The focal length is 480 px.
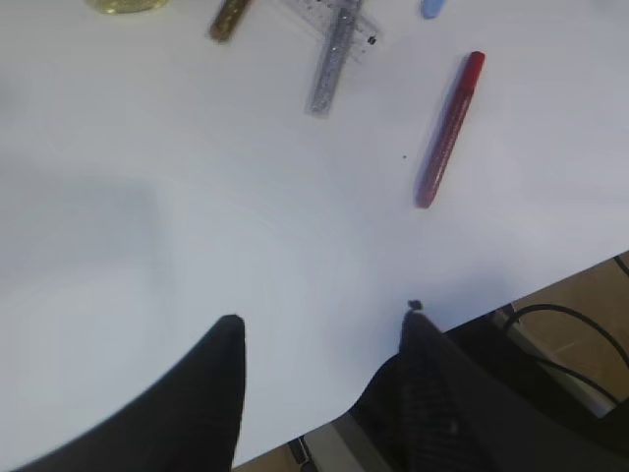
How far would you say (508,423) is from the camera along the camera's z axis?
0.07m

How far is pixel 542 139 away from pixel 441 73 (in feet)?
0.33

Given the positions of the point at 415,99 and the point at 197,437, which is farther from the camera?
the point at 415,99

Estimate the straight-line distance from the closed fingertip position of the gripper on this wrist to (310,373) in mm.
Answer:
249

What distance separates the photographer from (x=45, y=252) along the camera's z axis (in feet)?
1.08

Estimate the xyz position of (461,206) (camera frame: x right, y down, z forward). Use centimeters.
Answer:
(11.5, -1.1, 38.3)

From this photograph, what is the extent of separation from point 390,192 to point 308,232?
0.07 meters

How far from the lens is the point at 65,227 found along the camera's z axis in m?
0.33

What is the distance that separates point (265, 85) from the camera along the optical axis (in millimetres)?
359

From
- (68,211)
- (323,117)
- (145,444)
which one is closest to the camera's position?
(145,444)

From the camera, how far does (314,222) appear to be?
0.36 m

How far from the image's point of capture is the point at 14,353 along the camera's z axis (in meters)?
0.32

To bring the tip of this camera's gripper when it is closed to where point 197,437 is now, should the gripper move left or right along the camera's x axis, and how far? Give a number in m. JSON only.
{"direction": "left", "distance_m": 0.021}

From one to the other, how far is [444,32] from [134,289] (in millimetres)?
305

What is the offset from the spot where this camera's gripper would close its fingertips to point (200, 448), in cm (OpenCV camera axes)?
(-2.1, 0.6, -4.0)

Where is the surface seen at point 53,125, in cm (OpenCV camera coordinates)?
(-17.9, -6.5, 33.3)

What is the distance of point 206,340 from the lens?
0.334ft

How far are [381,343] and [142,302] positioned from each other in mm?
177

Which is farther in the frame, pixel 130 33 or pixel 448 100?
pixel 448 100

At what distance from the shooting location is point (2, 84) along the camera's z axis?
12.93 inches

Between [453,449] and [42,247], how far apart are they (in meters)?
0.32

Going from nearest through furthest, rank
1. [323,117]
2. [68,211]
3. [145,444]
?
1. [145,444]
2. [68,211]
3. [323,117]

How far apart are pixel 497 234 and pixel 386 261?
0.10 meters

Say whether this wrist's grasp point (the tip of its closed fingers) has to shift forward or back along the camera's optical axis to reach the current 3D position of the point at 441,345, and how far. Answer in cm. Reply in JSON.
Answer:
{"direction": "back", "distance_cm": 2.1}

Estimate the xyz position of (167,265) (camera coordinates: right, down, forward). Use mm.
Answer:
(-104, 32, 342)

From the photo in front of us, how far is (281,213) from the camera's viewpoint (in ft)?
1.17
